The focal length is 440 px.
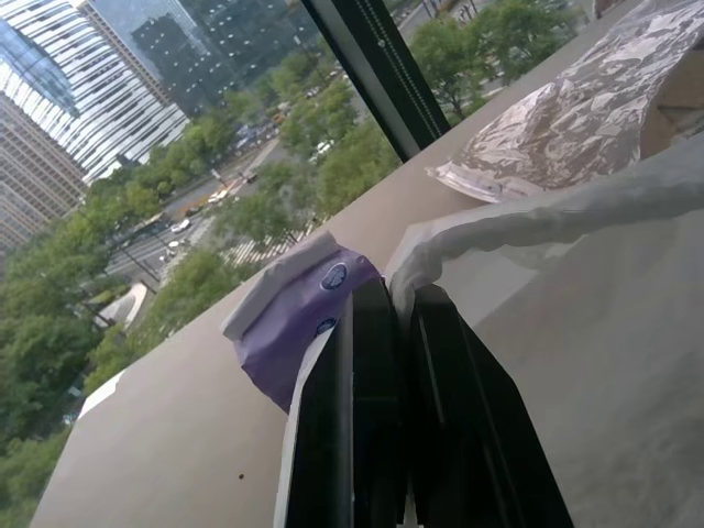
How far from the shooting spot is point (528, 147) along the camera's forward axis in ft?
1.004

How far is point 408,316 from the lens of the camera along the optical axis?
8.0 centimetres

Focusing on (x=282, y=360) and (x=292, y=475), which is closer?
(x=292, y=475)

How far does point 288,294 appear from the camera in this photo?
0.275m

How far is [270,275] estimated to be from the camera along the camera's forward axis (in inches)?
11.15

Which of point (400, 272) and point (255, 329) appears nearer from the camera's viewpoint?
point (400, 272)

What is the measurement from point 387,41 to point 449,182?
61.5cm

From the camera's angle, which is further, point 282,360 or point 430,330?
point 282,360

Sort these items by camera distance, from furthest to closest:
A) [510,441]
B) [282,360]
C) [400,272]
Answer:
[282,360]
[400,272]
[510,441]

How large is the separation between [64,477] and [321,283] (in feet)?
1.192

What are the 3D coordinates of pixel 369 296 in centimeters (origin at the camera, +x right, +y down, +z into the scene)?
(0.3, 0.6, 8.2)

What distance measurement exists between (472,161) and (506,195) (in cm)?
6.1

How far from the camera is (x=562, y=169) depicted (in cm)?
26.8

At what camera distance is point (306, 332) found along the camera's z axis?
25.5cm

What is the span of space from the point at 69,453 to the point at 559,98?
570 millimetres

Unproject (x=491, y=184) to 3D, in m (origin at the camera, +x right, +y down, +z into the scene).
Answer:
(0.100, -0.059, 0.311)

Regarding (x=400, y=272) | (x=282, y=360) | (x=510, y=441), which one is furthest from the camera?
(x=282, y=360)

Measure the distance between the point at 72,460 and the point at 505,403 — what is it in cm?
51.6

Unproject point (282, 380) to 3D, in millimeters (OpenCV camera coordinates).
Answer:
(-41, 67, 254)

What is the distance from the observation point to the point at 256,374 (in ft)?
0.826

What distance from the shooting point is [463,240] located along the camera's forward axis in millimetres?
85

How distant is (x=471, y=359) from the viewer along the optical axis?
0.068m
